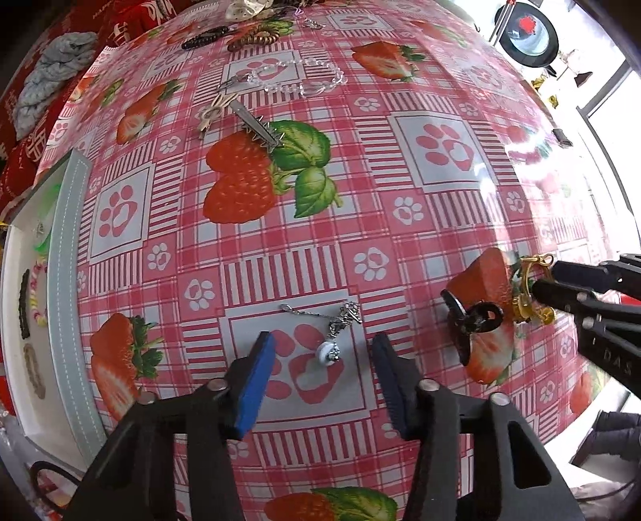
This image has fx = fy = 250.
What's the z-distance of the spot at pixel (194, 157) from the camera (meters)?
0.145 meters.

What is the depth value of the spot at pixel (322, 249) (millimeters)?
132 millimeters.

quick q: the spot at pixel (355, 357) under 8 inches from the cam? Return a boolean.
True

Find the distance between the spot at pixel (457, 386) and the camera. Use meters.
0.118 meters.

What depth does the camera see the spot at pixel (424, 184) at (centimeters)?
14.0 centimeters.

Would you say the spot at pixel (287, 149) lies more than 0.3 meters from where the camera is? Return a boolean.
False

